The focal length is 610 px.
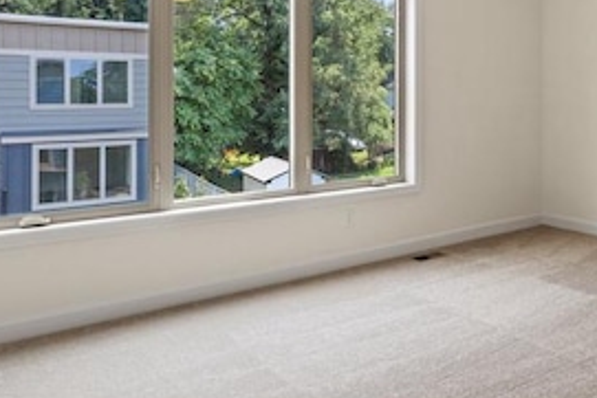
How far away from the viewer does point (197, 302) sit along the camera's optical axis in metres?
4.13

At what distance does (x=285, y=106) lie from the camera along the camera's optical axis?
4.49 metres

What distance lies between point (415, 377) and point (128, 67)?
245cm

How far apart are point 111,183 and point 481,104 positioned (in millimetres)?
2965

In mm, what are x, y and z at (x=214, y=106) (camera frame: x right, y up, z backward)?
(-510, 625, -4230)

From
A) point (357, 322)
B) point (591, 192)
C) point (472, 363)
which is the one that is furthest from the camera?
point (591, 192)

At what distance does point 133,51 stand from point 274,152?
3.75 ft

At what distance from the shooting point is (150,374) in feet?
10.4

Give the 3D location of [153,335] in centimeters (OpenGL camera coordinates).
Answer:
(-71, -69, -365)

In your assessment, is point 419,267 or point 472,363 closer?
point 472,363

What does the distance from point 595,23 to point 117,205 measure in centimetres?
402

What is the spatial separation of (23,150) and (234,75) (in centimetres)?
127

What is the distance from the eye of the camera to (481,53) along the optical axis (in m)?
5.07

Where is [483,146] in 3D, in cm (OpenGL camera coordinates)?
(164, 46, -521)

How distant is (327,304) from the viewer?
12.8 feet

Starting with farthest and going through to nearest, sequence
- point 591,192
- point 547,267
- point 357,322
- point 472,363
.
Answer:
point 591,192 > point 547,267 > point 357,322 > point 472,363

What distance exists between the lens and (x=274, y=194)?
14.7 ft

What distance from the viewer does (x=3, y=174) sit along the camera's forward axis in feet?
12.3

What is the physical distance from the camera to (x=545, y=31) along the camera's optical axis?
537 centimetres

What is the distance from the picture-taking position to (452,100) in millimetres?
4976

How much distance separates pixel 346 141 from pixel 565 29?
2.37 metres

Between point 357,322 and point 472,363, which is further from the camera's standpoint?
point 357,322

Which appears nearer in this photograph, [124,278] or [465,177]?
[124,278]
